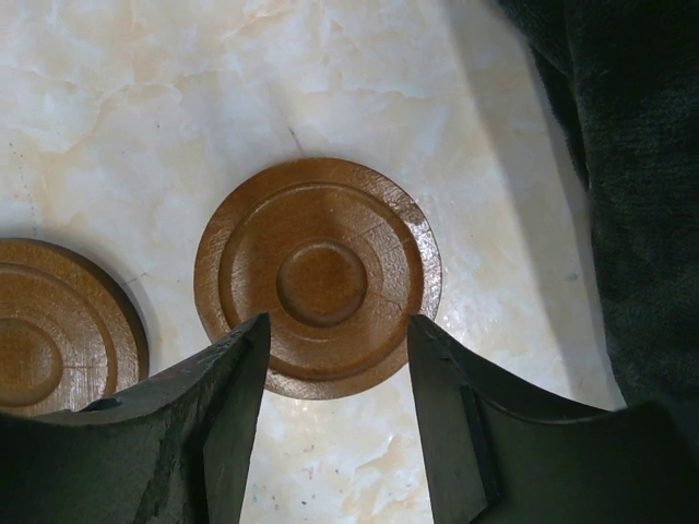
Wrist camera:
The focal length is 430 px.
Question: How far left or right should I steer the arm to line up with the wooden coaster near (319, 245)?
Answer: left: 0.9 centimetres

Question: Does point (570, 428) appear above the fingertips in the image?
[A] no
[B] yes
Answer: [A]

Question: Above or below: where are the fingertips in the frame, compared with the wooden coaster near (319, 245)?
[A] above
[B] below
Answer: [B]

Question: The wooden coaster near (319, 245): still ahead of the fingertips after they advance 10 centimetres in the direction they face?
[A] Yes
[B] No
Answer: [B]

